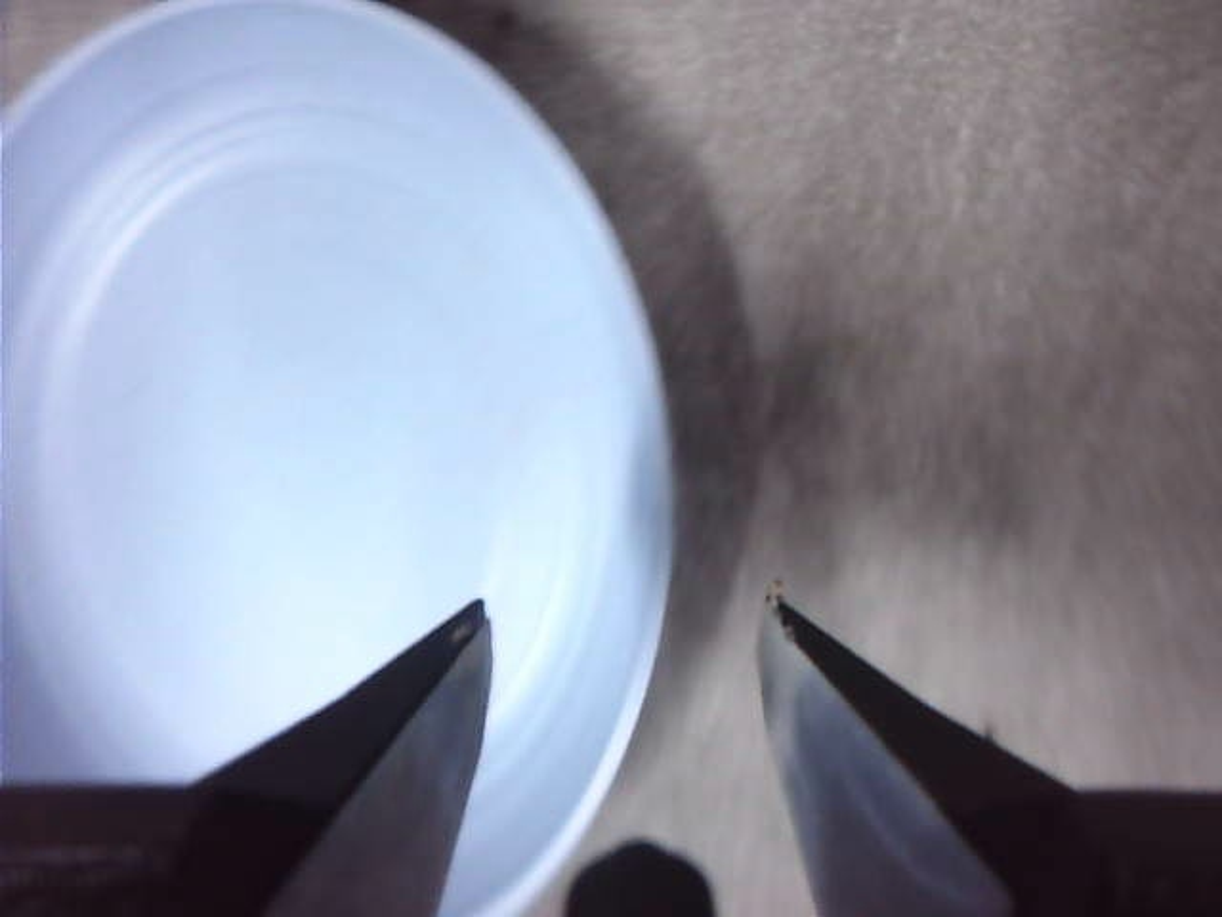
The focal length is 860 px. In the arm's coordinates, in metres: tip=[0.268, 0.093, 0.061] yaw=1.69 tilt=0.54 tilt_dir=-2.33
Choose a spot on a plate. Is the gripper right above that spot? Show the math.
Plate: pixel (333, 390)
Spot straight below the gripper: (718, 616)
Gap right in the picture ≈ -0.086 m
Gap up in the picture ≈ 0.046 m
Picture right, in the arm's axes = (cos(yaw), sin(yaw)) = (cos(1.69), sin(1.69)) = (-0.119, 0.993)
Picture up, in the arm's axes = (-sin(yaw), cos(yaw)) = (-0.993, -0.119)
Move = gap right × picture right + gap up × picture up = -0.086 × (-0.119, 0.993) + 0.046 × (-0.993, -0.119) = (-0.035, -0.091) m
Target = tip + move = (0.268, 0.093) + (-0.035, -0.091) = (0.233, 0.002) m
Length of the move = √((-0.035)² + (-0.091)²) = 0.097 m
Lined up (within 0.02 m)? 0.097 ≥ 0.02, so no
